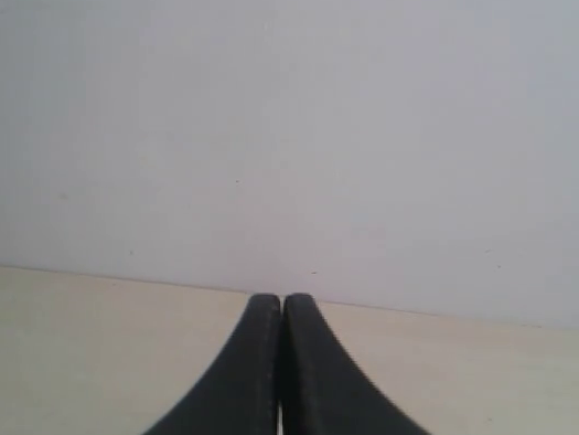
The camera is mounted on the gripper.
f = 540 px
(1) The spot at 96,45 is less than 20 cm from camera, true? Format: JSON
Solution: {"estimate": false}
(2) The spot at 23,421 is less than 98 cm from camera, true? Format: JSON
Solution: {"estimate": true}
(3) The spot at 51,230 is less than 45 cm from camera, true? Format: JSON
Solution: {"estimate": false}
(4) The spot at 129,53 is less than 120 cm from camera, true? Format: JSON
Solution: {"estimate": true}
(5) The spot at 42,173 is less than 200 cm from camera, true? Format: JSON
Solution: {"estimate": true}
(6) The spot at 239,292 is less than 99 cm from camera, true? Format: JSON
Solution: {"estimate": true}
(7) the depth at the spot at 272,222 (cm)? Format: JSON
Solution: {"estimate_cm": 64.8}
